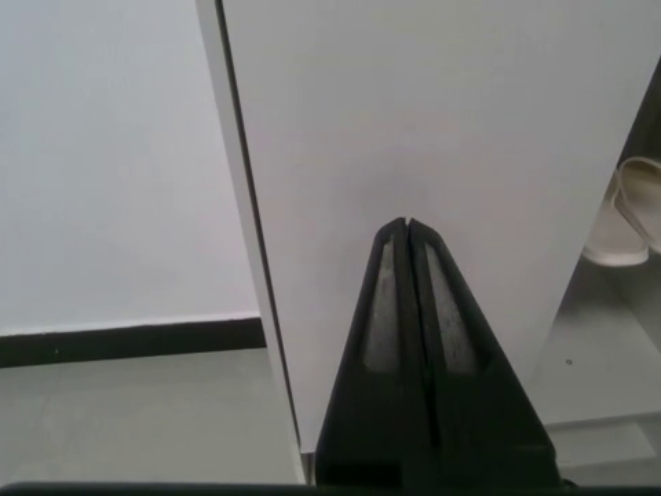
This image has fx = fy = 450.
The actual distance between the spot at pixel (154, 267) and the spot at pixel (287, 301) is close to 17 inches.
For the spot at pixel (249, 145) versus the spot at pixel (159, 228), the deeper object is the spot at pixel (159, 228).
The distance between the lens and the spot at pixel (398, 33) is 9 inches.
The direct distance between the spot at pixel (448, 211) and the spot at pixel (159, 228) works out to 18 inches.
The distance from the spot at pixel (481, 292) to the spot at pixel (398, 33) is 8 inches.
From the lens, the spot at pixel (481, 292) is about 14 inches away.
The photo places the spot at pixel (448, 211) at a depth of 12 inches.
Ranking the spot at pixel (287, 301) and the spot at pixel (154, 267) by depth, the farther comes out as the spot at pixel (154, 267).
